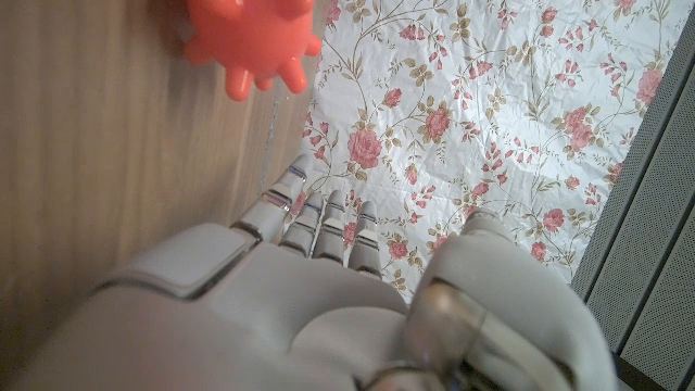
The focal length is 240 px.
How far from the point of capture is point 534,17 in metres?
0.54

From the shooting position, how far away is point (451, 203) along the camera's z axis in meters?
0.61

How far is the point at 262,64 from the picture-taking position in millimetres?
101

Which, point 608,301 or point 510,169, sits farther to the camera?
point 608,301

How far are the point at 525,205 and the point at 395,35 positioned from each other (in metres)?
0.50

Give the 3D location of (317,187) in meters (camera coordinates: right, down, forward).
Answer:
(-0.080, -0.035, 0.562)

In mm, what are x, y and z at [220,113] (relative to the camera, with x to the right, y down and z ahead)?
(-84, -53, 154)

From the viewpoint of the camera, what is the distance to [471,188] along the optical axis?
1.988 ft

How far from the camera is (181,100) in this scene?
0.12m

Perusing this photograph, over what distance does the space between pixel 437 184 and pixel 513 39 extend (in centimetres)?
33.6

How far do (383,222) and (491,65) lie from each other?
1.353ft

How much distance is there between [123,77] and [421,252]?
24.32 inches

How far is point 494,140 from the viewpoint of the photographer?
1.910 feet

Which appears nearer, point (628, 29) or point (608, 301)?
point (628, 29)

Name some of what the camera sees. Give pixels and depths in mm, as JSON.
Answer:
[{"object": "red spiky ball", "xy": [252, 40], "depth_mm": 93}]

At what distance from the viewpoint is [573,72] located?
56.9 cm

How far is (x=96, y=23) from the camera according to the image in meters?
0.07
